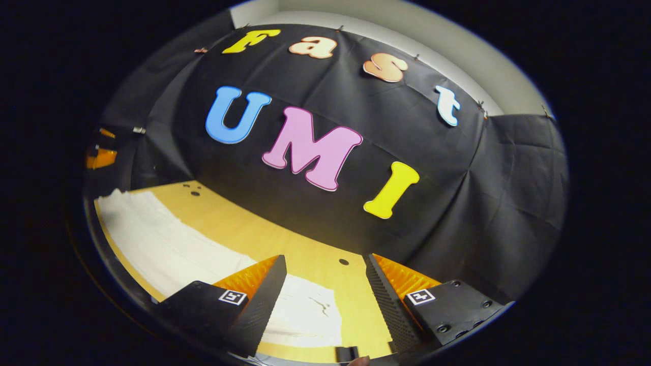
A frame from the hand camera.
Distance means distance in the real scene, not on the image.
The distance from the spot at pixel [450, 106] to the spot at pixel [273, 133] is 39.9 inches.
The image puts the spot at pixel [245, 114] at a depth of 23.2 inches.
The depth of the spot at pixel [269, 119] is 24.1 inches.
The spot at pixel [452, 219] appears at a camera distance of 28.7 inches.
